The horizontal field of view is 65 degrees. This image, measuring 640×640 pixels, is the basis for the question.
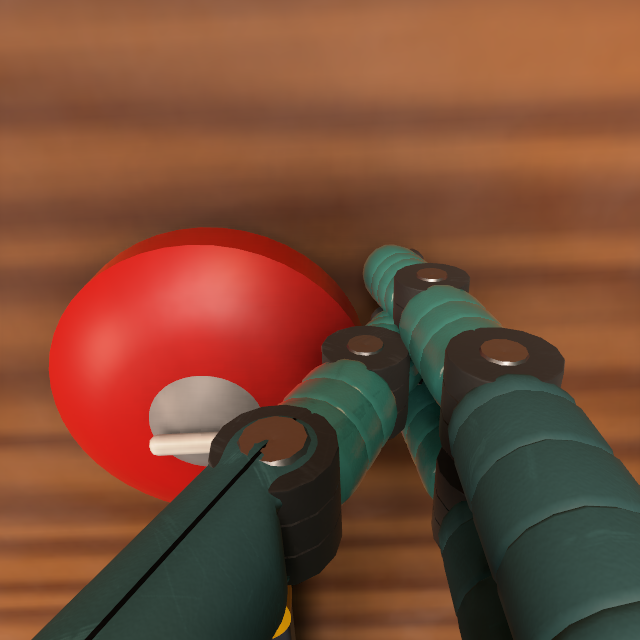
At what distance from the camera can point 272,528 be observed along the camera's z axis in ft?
0.213

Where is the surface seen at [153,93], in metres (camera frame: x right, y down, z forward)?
(-0.039, -0.053, 0.116)

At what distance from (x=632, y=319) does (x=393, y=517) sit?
4.13 inches

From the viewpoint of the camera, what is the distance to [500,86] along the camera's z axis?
0.385 ft

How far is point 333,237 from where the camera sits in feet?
0.438

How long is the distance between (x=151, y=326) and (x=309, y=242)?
1.86 inches

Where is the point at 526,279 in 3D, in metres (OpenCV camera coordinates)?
(0.058, -0.011, 0.141)

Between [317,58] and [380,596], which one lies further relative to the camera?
[380,596]

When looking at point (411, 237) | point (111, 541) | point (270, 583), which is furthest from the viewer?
point (111, 541)

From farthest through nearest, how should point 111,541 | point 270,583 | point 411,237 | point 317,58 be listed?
point 111,541
point 411,237
point 317,58
point 270,583

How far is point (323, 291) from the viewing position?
0.117 meters

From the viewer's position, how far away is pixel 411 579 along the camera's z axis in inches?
7.91

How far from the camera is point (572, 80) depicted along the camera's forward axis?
0.117 metres

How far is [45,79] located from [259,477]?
105 mm

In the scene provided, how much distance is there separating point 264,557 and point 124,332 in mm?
68

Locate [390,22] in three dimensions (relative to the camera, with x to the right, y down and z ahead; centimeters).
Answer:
(1.6, -6.6, 11.1)

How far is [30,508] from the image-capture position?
0.583 feet

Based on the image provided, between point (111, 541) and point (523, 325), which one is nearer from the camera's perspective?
point (523, 325)

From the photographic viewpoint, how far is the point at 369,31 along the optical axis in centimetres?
11.2

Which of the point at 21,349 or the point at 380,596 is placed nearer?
the point at 21,349

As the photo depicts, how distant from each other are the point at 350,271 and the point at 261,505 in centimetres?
8.3

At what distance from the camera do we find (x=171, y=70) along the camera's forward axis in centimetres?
11.4
